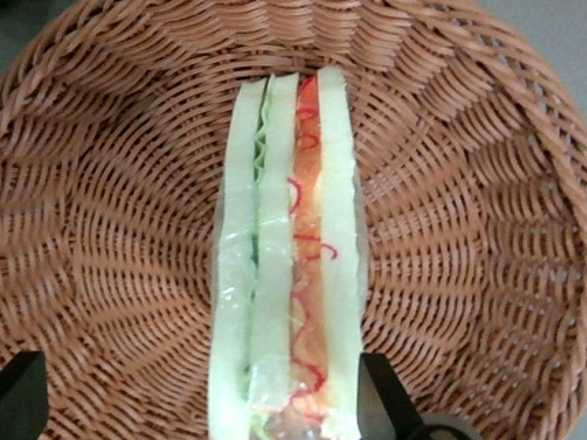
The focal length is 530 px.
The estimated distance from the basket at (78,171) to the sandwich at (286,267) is fourteen centimetres.
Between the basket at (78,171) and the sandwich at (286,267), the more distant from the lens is the basket.
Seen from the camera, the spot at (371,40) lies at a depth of twenty-two centimetres.
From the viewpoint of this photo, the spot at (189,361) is twenty-nine centimetres away.
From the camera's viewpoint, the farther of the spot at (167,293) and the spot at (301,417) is the spot at (167,293).
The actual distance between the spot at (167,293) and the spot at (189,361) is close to four centimetres.
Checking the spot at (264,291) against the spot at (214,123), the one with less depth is the spot at (264,291).
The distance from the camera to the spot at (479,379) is twenty-eight centimetres.
